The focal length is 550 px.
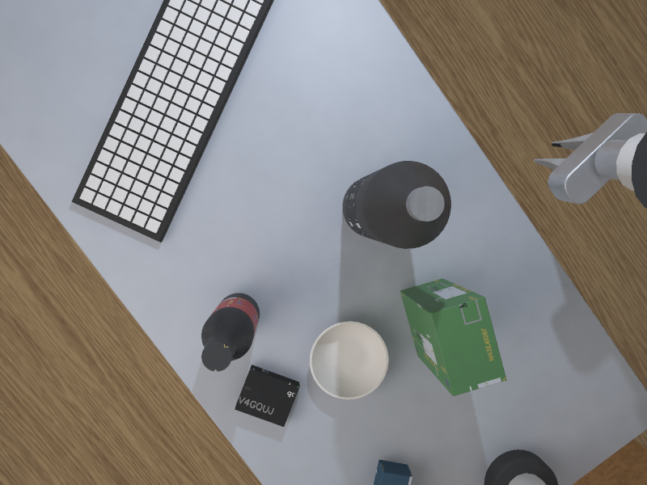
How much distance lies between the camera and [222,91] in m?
0.748

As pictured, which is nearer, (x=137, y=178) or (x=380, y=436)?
(x=137, y=178)

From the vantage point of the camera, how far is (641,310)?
1.673m

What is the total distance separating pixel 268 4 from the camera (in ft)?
2.446

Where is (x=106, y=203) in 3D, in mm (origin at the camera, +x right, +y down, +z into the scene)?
(-293, -53, 744)

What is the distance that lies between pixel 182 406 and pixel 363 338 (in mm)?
1004

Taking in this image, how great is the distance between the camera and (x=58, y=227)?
5.111 ft

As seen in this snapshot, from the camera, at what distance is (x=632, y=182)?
1.716 feet

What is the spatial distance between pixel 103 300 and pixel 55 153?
2.987 feet

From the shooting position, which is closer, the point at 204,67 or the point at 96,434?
the point at 204,67

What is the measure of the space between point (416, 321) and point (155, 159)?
1.347 ft

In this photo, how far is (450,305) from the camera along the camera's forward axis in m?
0.627

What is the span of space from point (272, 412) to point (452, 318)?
30.4 cm

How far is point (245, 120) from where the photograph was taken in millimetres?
766

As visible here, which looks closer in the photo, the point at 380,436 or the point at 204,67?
the point at 204,67

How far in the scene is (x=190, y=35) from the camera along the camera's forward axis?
739mm

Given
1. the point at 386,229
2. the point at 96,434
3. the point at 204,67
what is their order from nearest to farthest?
the point at 386,229 → the point at 204,67 → the point at 96,434

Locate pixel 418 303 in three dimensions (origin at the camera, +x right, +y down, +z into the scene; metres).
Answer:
(0.117, 0.075, 0.680)

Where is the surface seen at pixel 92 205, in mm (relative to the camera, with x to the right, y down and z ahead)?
(-312, -50, 746)

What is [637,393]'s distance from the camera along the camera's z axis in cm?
82.2

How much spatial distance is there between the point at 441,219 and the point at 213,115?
14.72 inches

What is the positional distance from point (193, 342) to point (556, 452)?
55.7 cm

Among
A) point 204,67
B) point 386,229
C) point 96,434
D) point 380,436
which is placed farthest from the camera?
point 96,434
